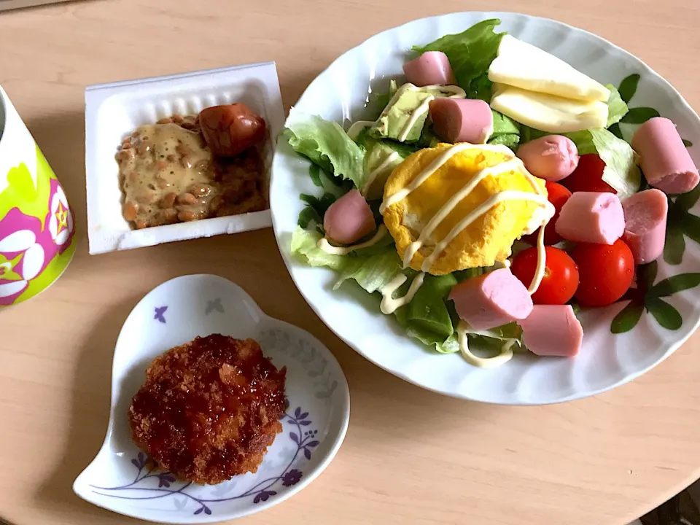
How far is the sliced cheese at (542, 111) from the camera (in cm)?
31.9
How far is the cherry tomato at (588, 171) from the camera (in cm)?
32.8
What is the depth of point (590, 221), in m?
0.29
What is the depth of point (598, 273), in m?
0.30
